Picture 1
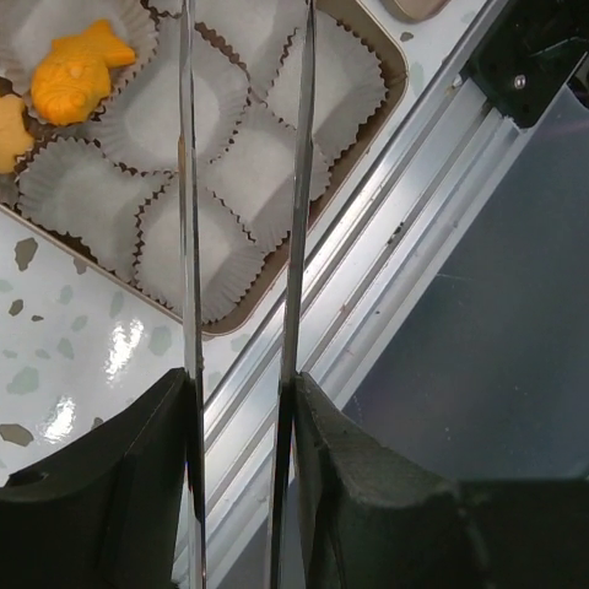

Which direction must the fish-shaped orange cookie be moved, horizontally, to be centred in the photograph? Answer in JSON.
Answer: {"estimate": "right"}
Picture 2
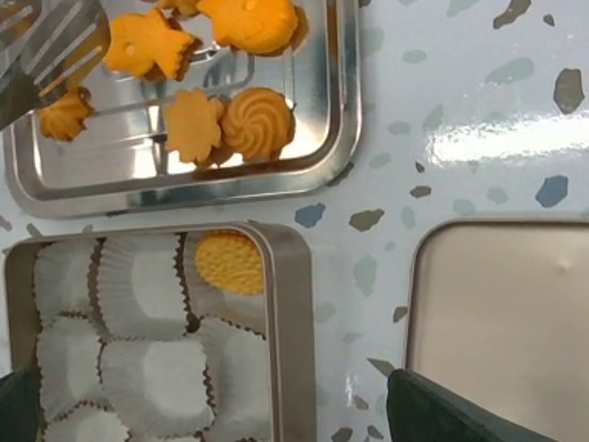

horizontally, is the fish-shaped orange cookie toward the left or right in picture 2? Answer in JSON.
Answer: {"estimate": "left"}
